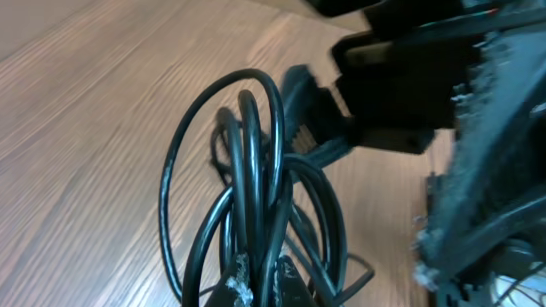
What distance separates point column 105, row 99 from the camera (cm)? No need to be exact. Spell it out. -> fifty-three centimetres
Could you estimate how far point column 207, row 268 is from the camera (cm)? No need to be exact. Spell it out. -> thirty-eight centimetres
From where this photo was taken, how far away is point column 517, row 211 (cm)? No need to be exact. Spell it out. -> eleven centimetres
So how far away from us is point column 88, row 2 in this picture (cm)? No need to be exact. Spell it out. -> sixty-nine centimetres
